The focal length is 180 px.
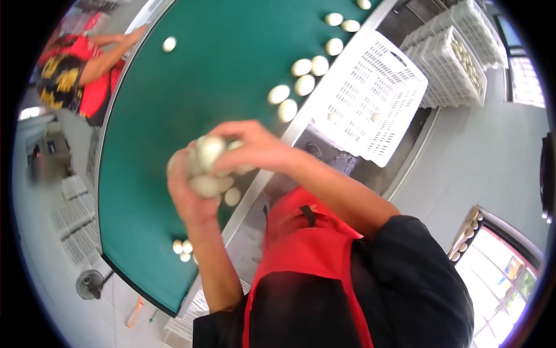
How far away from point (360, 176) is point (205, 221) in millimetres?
1360

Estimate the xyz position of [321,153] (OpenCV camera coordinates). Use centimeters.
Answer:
(28.8, -18.4, 132.6)

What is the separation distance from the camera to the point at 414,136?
49.56 inches

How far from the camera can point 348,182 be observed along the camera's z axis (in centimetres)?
29.9

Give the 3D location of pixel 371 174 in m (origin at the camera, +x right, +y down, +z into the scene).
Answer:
(0.736, -0.021, 1.359)

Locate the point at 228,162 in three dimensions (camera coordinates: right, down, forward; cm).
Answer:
(-8.5, -2.3, 26.8)

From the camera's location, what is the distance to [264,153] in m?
0.273

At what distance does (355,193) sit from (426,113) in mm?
1612

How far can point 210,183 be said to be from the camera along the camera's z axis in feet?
0.967

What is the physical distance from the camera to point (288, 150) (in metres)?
0.283

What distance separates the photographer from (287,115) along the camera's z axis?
1.423 feet

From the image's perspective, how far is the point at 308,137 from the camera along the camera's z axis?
1258 millimetres

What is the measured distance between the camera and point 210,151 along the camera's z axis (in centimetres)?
25.7

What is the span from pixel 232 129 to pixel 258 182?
247mm

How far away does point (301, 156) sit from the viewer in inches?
11.23

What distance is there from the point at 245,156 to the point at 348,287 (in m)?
0.243

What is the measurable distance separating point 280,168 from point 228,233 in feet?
1.237

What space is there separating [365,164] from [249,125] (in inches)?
51.20
